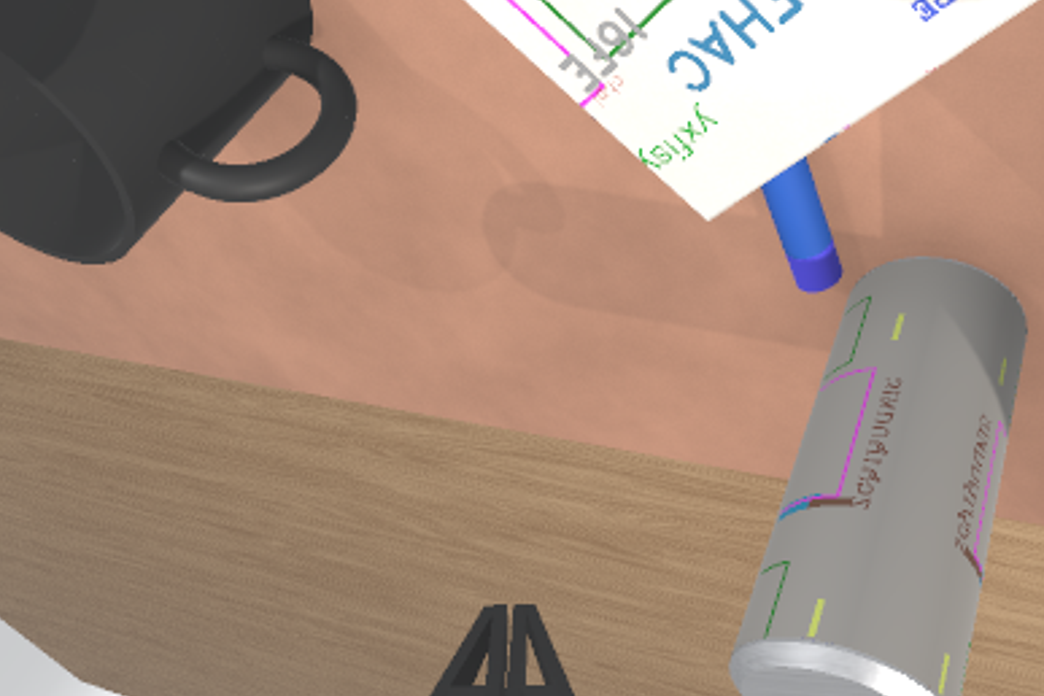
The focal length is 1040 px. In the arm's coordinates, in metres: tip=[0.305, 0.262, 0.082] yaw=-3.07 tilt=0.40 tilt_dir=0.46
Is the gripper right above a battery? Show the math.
Battery: pixel (802, 227)
Where the gripper would land: (740, 129)
Gap right in the picture ≈ 0.007 m
Gap up in the picture ≈ -0.089 m
Picture right, in the arm's axes = (cos(yaw), sin(yaw)) = (cos(-3.07), sin(-3.07)) = (-0.997, -0.072)
Picture up, in the arm's axes = (-sin(yaw), cos(yaw)) = (0.072, -0.997)
Move = gap right * picture right + gap up * picture up = 0.007 * (-0.997, -0.072) + (-0.089) * (0.072, -0.997) = (-0.013, 0.088) m
Goal = tip + move = (0.305, 0.262) + (-0.013, 0.088) = (0.292, 0.350) m
Length of the move = sqrt((-0.013)^2 + 0.088^2) = 0.089 m
Lined up (within 0.02 m)? 0.089 >= 0.02, so no
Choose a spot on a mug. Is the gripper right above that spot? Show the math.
Mug: pixel (111, 36)
Where the gripper would land: (740, 129)
Gap right in the picture ≈ -0.163 m
Gap up in the picture ≈ -0.036 m, ignoring height (the point only appears above the landing spot because of the viewpoint)
Picture right, in the arm's axes = (cos(yaw), sin(yaw)) = (cos(-3.07), sin(-3.07)) = (-0.997, -0.072)
Picture up, in the arm's axes = (-sin(yaw), cos(yaw)) = (0.072, -0.997)
Move = gap right * picture right + gap up * picture up = -0.163 * (-0.997, -0.072) + (-0.036) * (0.072, -0.997) = (0.160, 0.048) m
Goal = tip + move = (0.305, 0.262) + (0.160, 0.048) = (0.465, 0.310) m
Length of the move = sqrt(0.160^2 + 0.048^2) = 0.167 m
Lined up (within 0.02 m)? 0.167 >= 0.02, so no
